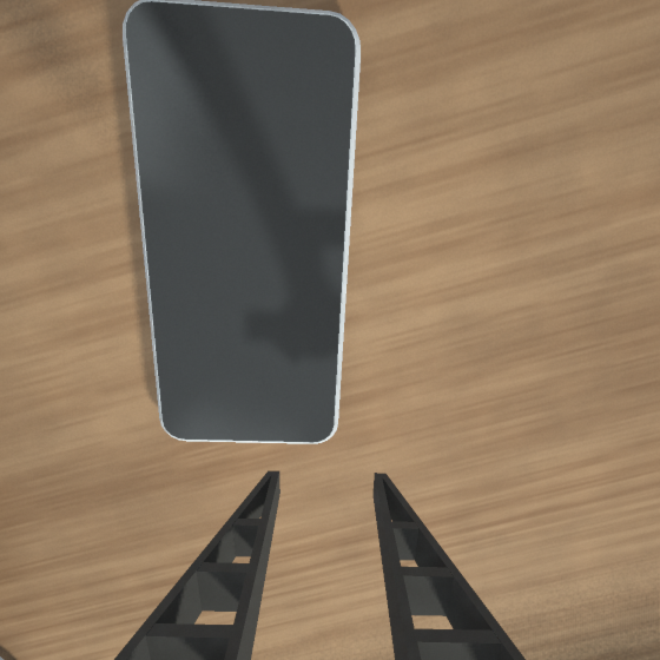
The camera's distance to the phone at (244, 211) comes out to 12.4 centimetres.
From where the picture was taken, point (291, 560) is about 17.9 centimetres away.
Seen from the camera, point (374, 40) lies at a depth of 11.8 centimetres.
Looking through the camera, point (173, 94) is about 11.3 centimetres away.
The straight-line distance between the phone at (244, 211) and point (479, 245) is 9.2 centimetres.
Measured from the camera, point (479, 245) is 13.8 centimetres away.
